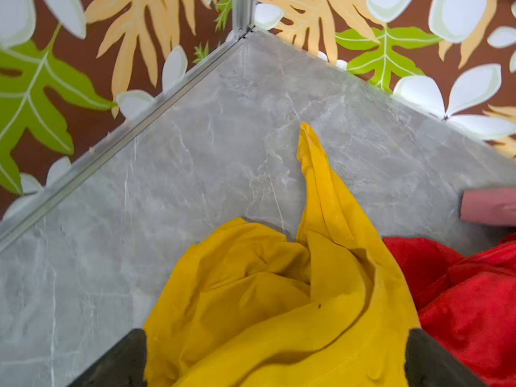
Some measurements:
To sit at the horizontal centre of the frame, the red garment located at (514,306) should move left.
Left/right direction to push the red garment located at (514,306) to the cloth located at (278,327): left.
